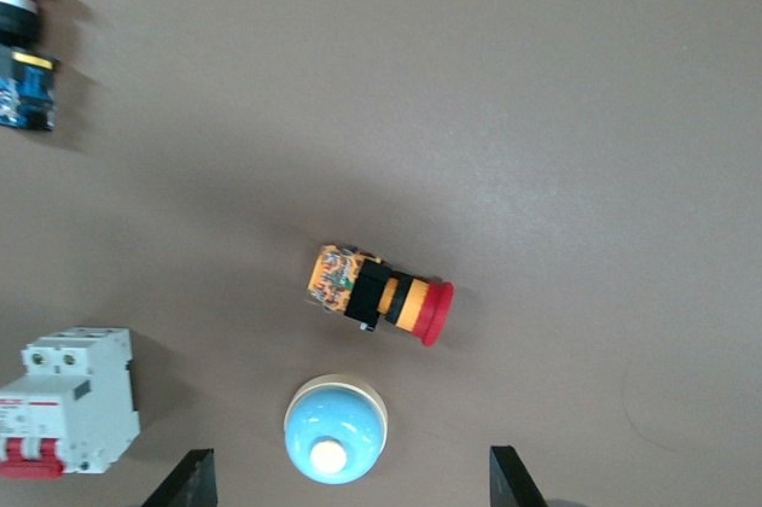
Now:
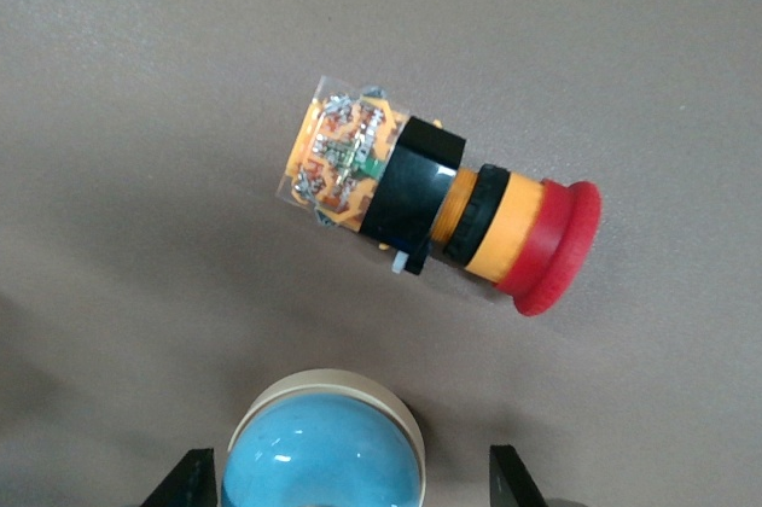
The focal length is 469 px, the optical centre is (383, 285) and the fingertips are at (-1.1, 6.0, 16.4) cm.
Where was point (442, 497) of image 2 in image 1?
[399, 439]
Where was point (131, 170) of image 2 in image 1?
[229, 281]
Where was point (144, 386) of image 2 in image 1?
[238, 388]
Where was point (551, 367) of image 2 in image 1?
[443, 368]
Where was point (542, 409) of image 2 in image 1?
[442, 389]
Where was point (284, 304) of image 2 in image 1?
[309, 344]
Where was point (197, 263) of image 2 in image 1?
[264, 327]
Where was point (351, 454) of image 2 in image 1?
[348, 416]
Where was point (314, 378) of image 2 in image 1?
[327, 379]
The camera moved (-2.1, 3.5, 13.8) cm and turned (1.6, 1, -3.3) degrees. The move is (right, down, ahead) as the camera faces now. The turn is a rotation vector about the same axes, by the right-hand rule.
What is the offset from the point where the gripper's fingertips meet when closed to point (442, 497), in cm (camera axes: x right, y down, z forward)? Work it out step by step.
Same point in image 1: (399, 439)
Lens distortion: small
Without the rotation = (399, 439) rotated by (-1.6, -1, 3.3) degrees = (382, 454)
Parallax in x = 382 − 442 = -60 px
Pixels from centre = 382 − 383 = -1 px
Depth = (focal length × move right − pixels from centre × move ahead) / parallax = (469 × (-2.1) − (-1) × 13.8) / (-60) = (-984.9 − (-13.8)) / (-60) = -971.1 / (-60) = 16.2 cm
Right of the camera = (x − centre x) × depth / focal length = (442 − 383) × 16.2 / 469 = 2.0 cm
Down from the camera = (y − centre y) × depth / focal length = (497 − 285) × 16.2 / 469 = 7.3 cm
From the fingertips = (right, down, depth) − fingertips = (2.0, 7.3, 16.2) − (-1.1, 6.0, 16.4) = (3.1, 1.3, -0.2) cm
Between the fingers? maybe
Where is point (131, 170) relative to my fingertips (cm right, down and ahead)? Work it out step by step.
Same point in image 1: (229, 281)
Lens distortion: small
Without the rotation = (229, 281) rotated by (-1.6, -1, 3.3) degrees = (220, 285)
Parallax in y = 285 − 170 = 115 px
Pixels from centre = 285 − 285 = 0 px
Depth = (focal length × move down − pixels from centre × move ahead) / parallax = (469 × 3.5 − 0 × 13.8) / 115 = (1641.5 − 0) / 115 = 1641.5 / 115 = 14.3 cm
Right of the camera = (x − centre x) × depth / focal length = (131 − 383) × 14.3 / 469 = -7.7 cm
Down from the camera = (y − centre y) × depth / focal length = (170 − 285) × 14.3 / 469 = -3.5 cm
From the fingertips = (right, down, depth) − fingertips = (-7.7, -3.5, 14.3) − (-1.1, 6.0, 16.4) = (-6.6, -9.5, -2.1) cm
Between the fingers? no
